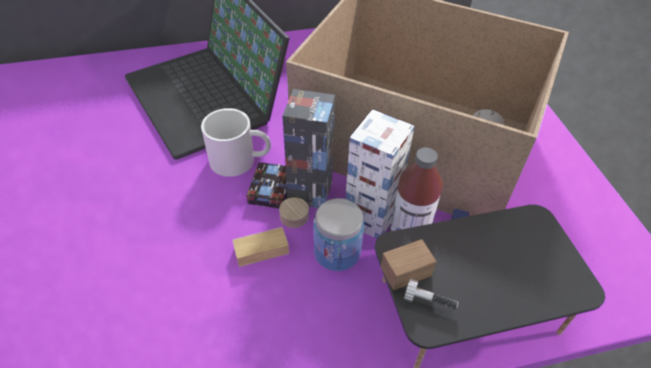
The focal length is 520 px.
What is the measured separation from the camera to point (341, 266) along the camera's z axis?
2.683 ft

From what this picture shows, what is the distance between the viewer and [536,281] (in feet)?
2.301

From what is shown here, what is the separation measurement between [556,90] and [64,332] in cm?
201.7

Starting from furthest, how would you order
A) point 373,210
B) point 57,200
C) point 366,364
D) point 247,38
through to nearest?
point 247,38 > point 57,200 > point 373,210 > point 366,364

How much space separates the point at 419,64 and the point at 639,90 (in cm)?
154.8

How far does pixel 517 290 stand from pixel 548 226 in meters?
0.130

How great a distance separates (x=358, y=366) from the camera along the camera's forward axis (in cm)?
73.1

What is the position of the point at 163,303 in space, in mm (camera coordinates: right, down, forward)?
(-247, 184, 791)

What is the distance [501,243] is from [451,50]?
452 millimetres

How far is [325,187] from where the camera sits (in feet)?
2.863

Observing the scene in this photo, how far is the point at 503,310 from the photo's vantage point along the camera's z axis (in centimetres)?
67.2

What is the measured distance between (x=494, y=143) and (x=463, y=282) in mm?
215

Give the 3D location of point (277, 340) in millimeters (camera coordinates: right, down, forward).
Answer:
(-70, 229, 755)

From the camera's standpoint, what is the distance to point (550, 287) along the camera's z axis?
69.5 cm

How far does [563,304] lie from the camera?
679 millimetres

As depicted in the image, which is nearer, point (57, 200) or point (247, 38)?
point (57, 200)

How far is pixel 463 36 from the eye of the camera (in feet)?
3.267

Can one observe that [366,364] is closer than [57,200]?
Yes

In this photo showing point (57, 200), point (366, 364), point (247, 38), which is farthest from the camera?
point (247, 38)

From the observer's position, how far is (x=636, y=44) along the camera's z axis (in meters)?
2.378

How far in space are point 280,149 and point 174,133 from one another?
0.696 ft

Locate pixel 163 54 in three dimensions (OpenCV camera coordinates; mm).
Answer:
(-380, -304, 1217)
